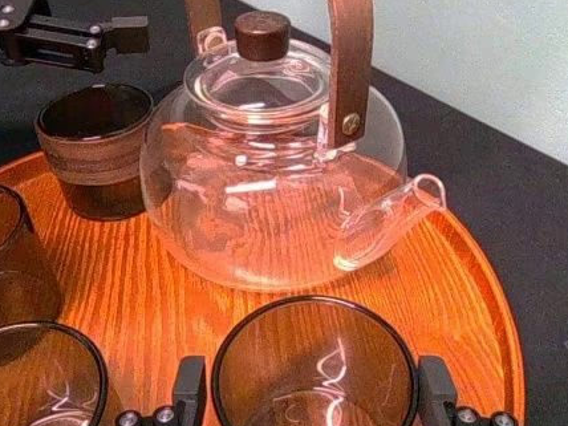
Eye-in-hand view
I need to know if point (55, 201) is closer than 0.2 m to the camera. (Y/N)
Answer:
N
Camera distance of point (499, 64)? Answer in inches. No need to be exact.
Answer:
approx. 15 in
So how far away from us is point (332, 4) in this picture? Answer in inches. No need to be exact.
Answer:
approx. 7 in
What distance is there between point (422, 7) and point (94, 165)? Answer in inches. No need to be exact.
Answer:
approx. 11 in
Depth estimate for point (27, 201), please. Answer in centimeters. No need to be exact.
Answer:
approx. 34 cm
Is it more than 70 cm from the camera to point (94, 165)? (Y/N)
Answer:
N
